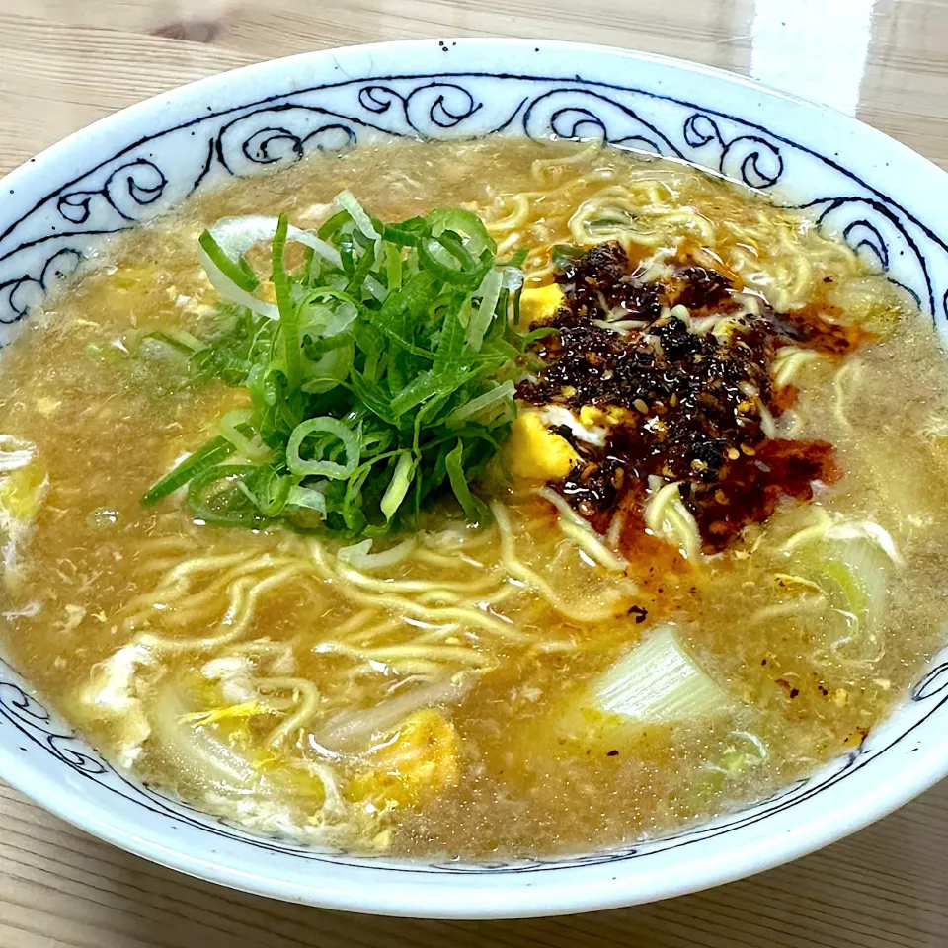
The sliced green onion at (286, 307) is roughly 4 mm across.
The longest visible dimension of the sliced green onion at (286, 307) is 36 mm.
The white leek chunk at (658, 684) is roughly 26 mm across.
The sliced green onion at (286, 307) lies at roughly 311 mm from the camera.
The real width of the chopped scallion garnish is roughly 85 mm.
